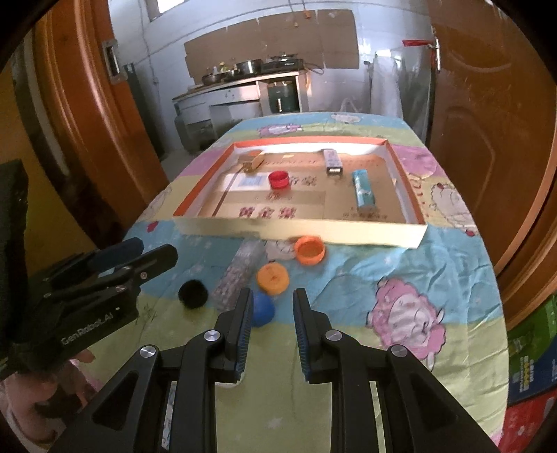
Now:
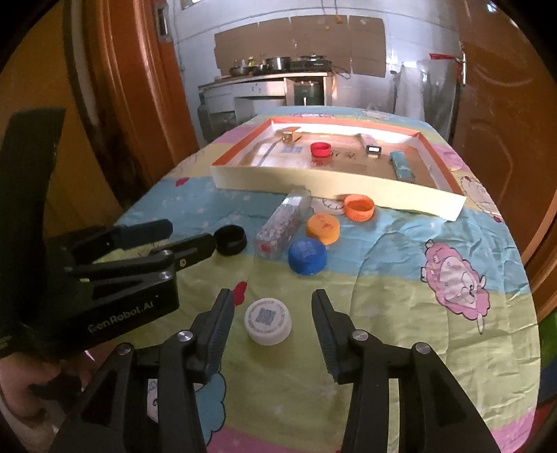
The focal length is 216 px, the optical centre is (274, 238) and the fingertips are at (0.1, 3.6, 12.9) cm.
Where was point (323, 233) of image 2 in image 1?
[270, 285]
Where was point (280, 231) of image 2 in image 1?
[231, 289]
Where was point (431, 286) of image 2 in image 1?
[376, 330]
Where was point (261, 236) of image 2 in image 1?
[215, 295]
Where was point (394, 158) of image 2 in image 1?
[355, 179]
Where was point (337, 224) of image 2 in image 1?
[285, 274]
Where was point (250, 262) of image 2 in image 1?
[211, 314]
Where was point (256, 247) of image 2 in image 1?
[214, 302]
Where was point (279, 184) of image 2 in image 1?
[235, 231]
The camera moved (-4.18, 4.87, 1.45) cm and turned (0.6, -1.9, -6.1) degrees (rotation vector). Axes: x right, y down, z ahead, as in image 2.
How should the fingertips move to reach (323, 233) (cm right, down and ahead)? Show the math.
In image 1: (270, 285)
Lens distortion: small
With the camera's turn undone = (270, 285) rotated by (-0.6, 1.9, 6.1) degrees = (272, 287)
Disparity in y = 287 − 233 = 54 px
Pixels from centre = 287 − 238 = 49 px
Depth = (focal length × move down − pixels from centre × move ahead) ÷ disparity = (216 × 4.87 − 49 × 1.45) ÷ 54 = (1051.92 − 71.05) ÷ 54 = 980.87 ÷ 54 = 18.2 cm
Right of the camera = (x − centre x) × depth ÷ focal length = (323 − 274) × 18.2 ÷ 216 = 4.1 cm
Down from the camera = (y − centre y) × depth ÷ focal length = (233 − 238) × 18.2 ÷ 216 = -0.4 cm
From the fingertips = (right, down, depth) − fingertips = (4.1, -0.4, 18.2) − (0.1, 3.6, 12.9) = (4.0, -4.0, 5.3) cm
Between the fingers? no
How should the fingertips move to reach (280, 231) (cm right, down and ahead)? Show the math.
In image 1: (231, 289)
Lens distortion: small
With the camera's turn undone = (231, 289) rotated by (-0.6, 1.9, 6.1) degrees = (233, 287)
Disparity in y = 287 − 231 = 56 px
Pixels from centre = 287 − 238 = 49 px
Depth = (focal length × move down − pixels from centre × move ahead) ÷ disparity = (216 × 4.87 − 49 × 1.45) ÷ 56 = (1051.92 − 71.05) ÷ 56 = 980.87 ÷ 56 = 17.5 cm
Right of the camera = (x − centre x) × depth ÷ focal length = (280 − 274) × 17.5 ÷ 216 = 0.5 cm
Down from the camera = (y − centre y) × depth ÷ focal length = (231 − 238) × 17.5 ÷ 216 = -0.6 cm
From the fingertips = (right, down, depth) − fingertips = (0.5, -0.6, 17.5) − (0.1, 3.6, 12.9) = (0.4, -4.2, 4.6) cm
Between the fingers? no
